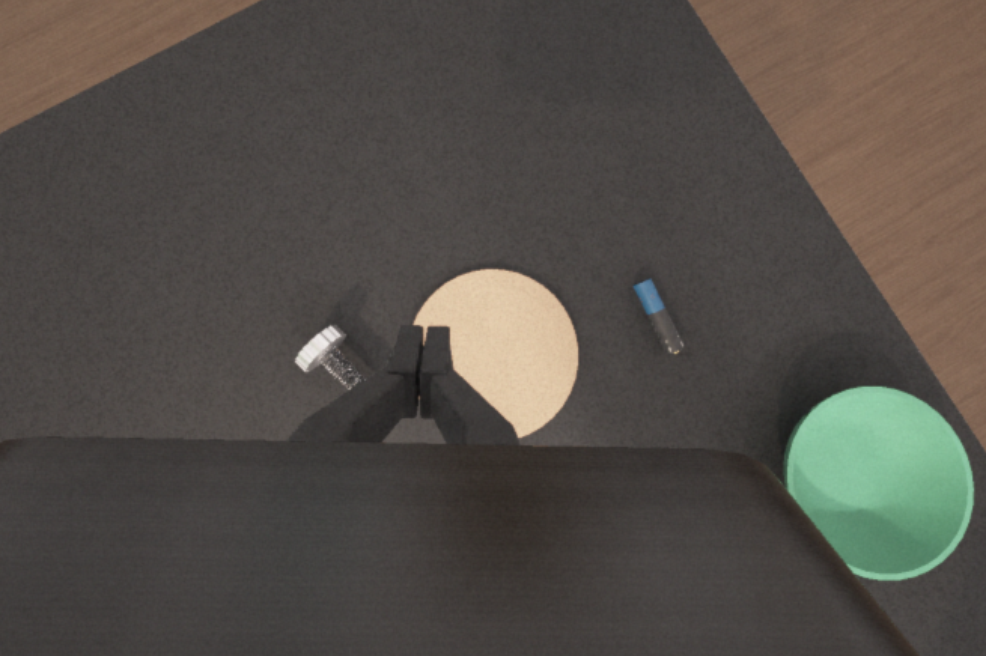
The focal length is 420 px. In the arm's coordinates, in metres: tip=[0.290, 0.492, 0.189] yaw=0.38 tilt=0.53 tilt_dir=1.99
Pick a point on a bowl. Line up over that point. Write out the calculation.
Bowl: at (881, 480)
Where the gripper would land: (448, 334)
Error right in the image ≈ 0.248 m
Error up in the image ≈ -0.077 m
Image right, in the arm's axes = (cos(yaw), sin(yaw)) = (cos(0.38), sin(0.38)) = (0.929, 0.371)
Image up, in the arm's axes = (-sin(yaw), cos(yaw)) = (-0.371, 0.929)
Move = error right × image right + error up × image up = 0.248 × (0.929, 0.371) + (-0.077) × (-0.371, 0.929) = (0.259, 0.020) m
New position = tip + move = (0.290, 0.492) + (0.259, 0.020) = (0.549, 0.512) m
Distance to move = √(0.259² + 0.020²) = 0.260 m
Lined up before the move (within 0.02 m)? 0.260 ≥ 0.02, so no
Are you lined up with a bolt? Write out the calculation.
Bolt: at (330, 357)
Where the gripper would land: (448, 334)
Error right in the image ≈ -0.064 m
Error up in the image ≈ -0.013 m
Image right, in the arm's axes = (cos(yaw), sin(yaw)) = (cos(0.38), sin(0.38)) = (0.929, 0.371)
Image up, in the arm's axes = (-sin(yaw), cos(yaw)) = (-0.371, 0.929)
Move = error right × image right + error up × image up = -0.064 × (0.929, 0.371) + (-0.013) × (-0.371, 0.929) = (-0.055, -0.036) m
New position = tip + move = (0.290, 0.492) + (-0.055, -0.036) = (0.235, 0.456) m
Distance to move = √((-0.055)² + (-0.036)²) = 0.066 m
Lined up (within 0.02 m)? 0.066 ≥ 0.02, so no
